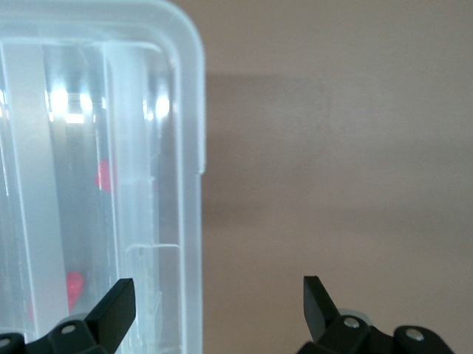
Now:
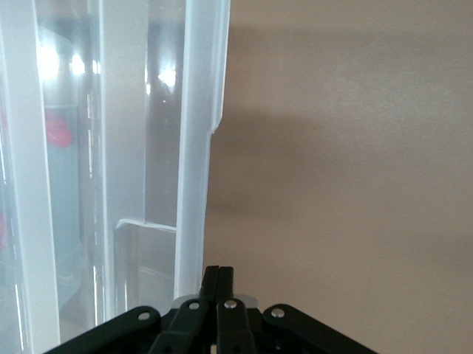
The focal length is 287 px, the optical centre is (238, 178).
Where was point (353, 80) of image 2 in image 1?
[400, 115]
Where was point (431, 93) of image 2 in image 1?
[453, 120]
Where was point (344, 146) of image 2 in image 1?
[397, 164]
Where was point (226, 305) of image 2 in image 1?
on the gripper
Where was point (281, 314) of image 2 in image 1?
on the gripper
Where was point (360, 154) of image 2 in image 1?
[409, 169]
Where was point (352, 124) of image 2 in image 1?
[401, 147]
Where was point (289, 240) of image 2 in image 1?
[360, 244]
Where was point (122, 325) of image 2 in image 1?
on the gripper
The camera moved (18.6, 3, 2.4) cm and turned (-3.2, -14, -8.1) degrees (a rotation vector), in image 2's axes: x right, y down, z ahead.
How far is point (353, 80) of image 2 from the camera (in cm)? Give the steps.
Same point in image 1: (400, 115)
Lens distortion: small
Corrected for the turn = (400, 115) rotated by (3.2, 14, 8.1) degrees = (524, 118)
Disparity in x = 524 − 353 = 171 px
Pixels from centre = 524 − 238 = 286 px
Depth = (focal length × move right − pixels from centre × move ahead) ÷ disparity = (287 × 18.6 − 286 × 2.4) ÷ 171 = (5338.2 − 686.4) ÷ 171 = 4651.8 ÷ 171 = 27.2 cm
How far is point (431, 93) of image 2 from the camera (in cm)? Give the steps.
Same point in image 1: (453, 120)
Lens distortion: small
Corrected for the turn = (453, 120) rotated by (3.2, 14, 8.1) degrees = (604, 131)
Disparity in x = 604 − 431 = 173 px
Pixels from centre = 604 − 238 = 366 px
Depth = (focal length × move right − pixels from centre × move ahead) ÷ disparity = (287 × 18.6 − 366 × 2.4) ÷ 173 = (5338.2 − 878.4) ÷ 173 = 4459.8 ÷ 173 = 25.8 cm
